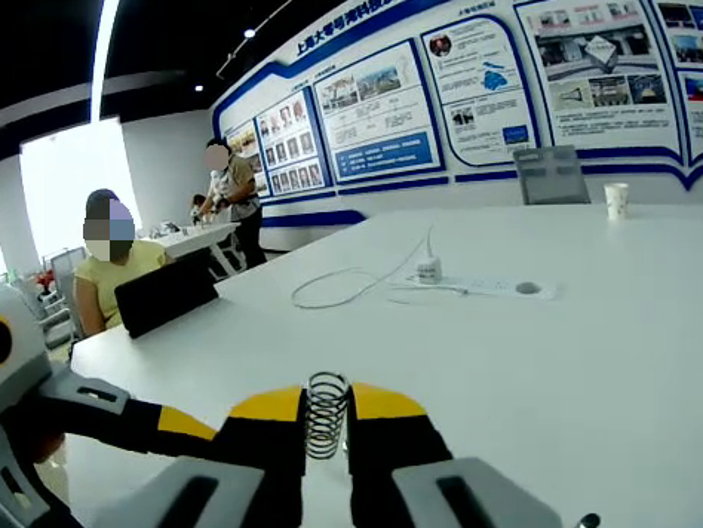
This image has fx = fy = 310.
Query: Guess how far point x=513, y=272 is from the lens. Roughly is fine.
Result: Roughly 0.5m
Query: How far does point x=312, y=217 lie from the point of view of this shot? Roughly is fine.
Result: Roughly 3.5m
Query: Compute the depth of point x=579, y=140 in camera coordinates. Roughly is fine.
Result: Roughly 1.5m
